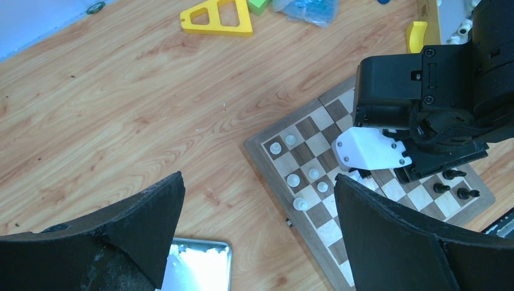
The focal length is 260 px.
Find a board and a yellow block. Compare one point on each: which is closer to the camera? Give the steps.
Board: at (320, 120), depth ≈ 42.6 cm
Yellow block: at (238, 30), depth ≈ 46.9 cm
Depths: 42.6 < 46.9
Closer to the camera: board
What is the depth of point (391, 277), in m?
0.09
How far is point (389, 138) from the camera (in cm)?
30.0
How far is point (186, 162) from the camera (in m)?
0.44
